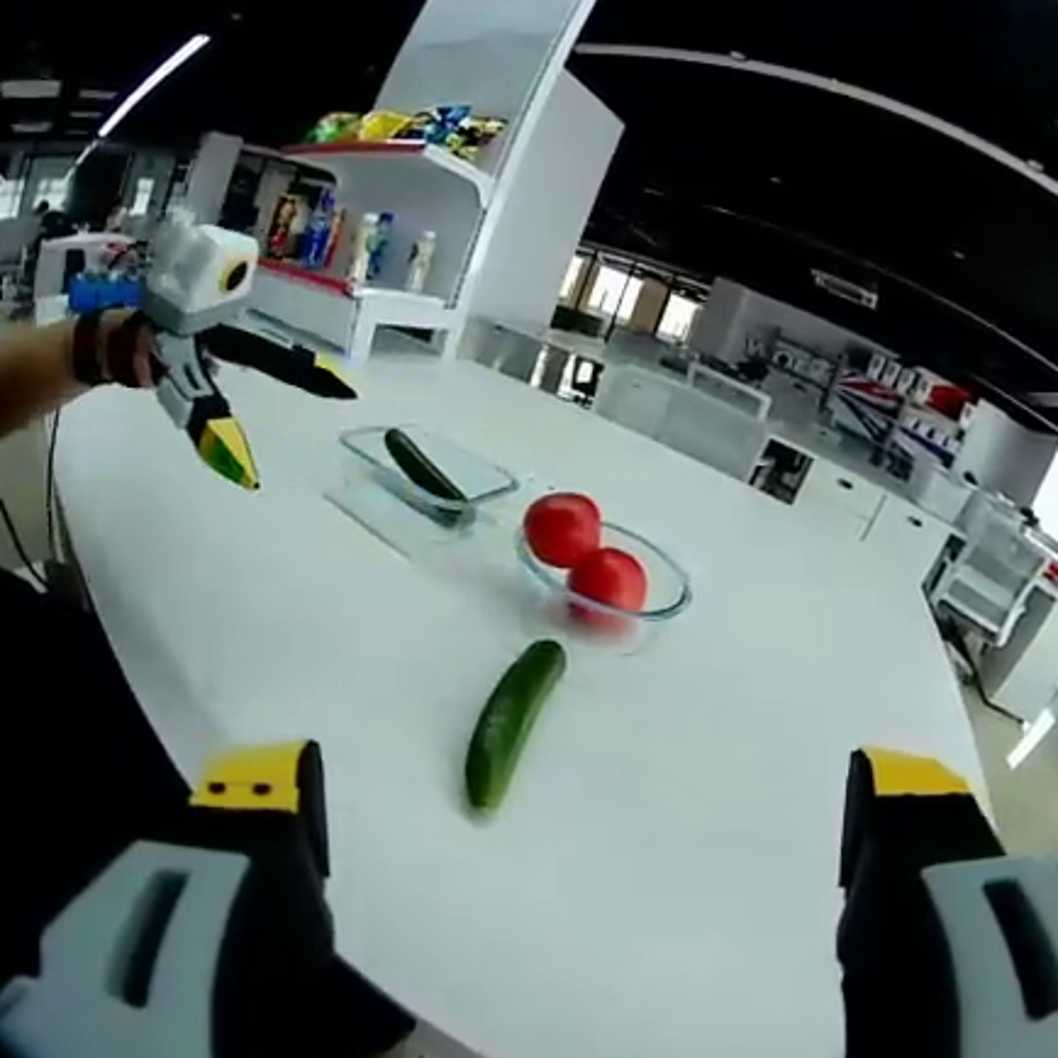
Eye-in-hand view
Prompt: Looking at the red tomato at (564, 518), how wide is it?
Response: 6.5 centimeters

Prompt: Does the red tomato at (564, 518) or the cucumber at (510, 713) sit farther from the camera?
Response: the red tomato

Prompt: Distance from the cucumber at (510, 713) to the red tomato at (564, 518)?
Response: 17.9 centimeters

